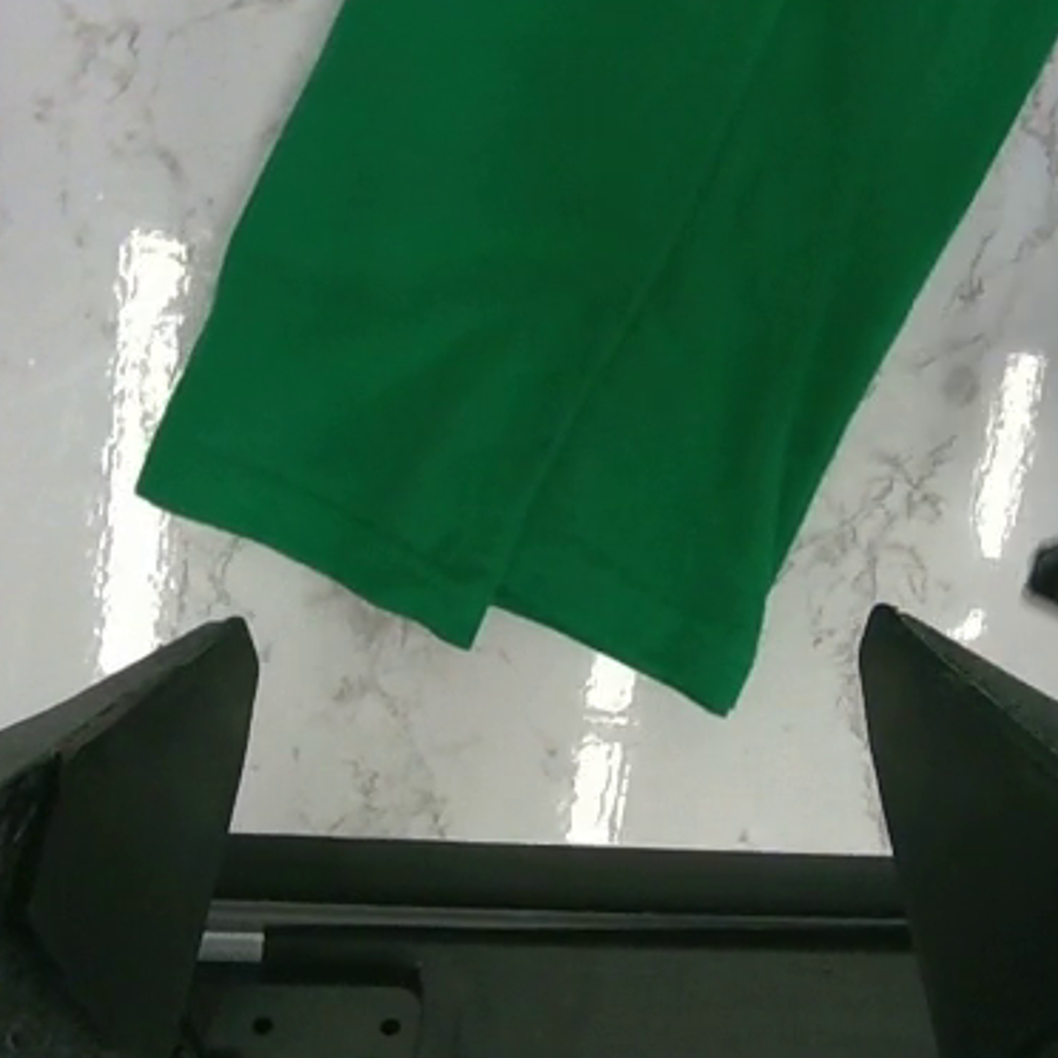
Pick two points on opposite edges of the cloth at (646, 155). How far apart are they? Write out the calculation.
Physical size ≈ 18.9 cm
Edges: (346, 6), (916, 289)
Size in the image = √((916 - 346)² + (289 - 6)²) = 636 px
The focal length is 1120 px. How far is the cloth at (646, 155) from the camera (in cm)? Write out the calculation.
Distance = focal length × physical size / size in the image = 1120 × 18.9 / 636 = 33.3 cm
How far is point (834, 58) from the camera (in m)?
0.330
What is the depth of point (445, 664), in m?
0.350
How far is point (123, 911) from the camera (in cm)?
10.5
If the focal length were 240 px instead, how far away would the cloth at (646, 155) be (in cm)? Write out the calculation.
Distance = focal length × physical size / size in the image = 240 × 18.9 / 636 = 7.1 cm
